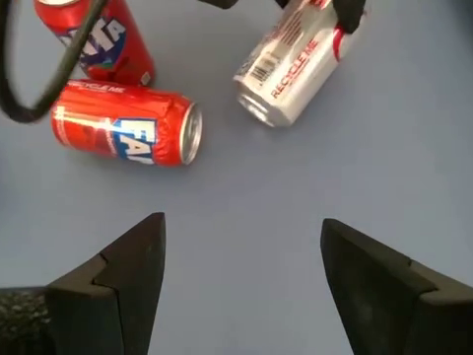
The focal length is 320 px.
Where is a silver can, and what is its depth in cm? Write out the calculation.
Pixel: (289, 63)
Edge pixels: (265, 37), (325, 81)
Apparent size = √((325 − 265)² + (81 − 37)²) = 74 px
Actual size ≈ 5.8 cm
Distance = focal length × actual size ÷ apparent size = 320 × 5.8 ÷ 74 = 25.1 cm
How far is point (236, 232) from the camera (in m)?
0.281
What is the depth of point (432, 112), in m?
0.301
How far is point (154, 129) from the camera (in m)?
0.250
